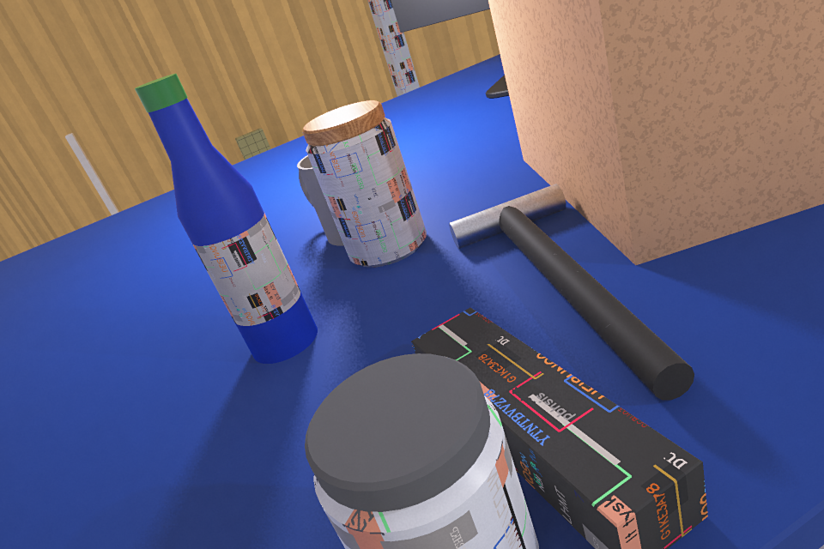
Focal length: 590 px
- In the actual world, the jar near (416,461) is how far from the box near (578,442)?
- That's roughly 4.1 in.
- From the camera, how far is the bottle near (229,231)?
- It's about 17.1 in away.
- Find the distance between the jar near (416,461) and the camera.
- 8.1 in.
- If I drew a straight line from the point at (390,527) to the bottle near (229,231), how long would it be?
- Just about 11.3 in.
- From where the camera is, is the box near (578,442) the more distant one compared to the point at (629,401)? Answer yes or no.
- no
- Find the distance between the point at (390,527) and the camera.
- It's 8.2 in away.
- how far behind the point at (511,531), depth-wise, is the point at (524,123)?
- The point at (524,123) is farther by 16.7 in.
